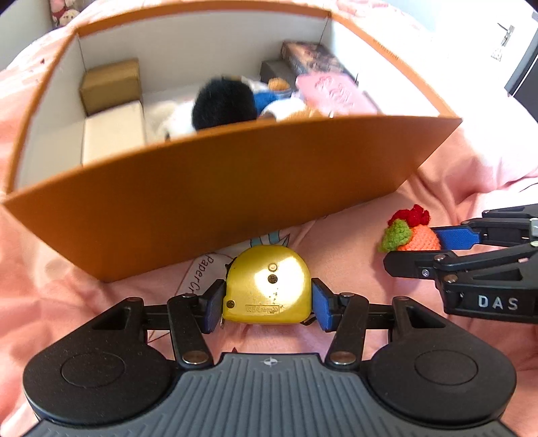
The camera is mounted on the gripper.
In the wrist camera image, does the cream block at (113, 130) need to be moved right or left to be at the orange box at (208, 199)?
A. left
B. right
B
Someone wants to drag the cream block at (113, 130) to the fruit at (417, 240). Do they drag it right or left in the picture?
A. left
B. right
B
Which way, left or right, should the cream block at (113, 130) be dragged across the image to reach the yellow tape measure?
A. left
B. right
B
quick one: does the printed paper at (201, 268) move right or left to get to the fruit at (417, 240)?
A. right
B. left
A
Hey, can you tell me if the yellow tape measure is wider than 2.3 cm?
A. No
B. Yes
B
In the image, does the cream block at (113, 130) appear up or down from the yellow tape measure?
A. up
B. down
A
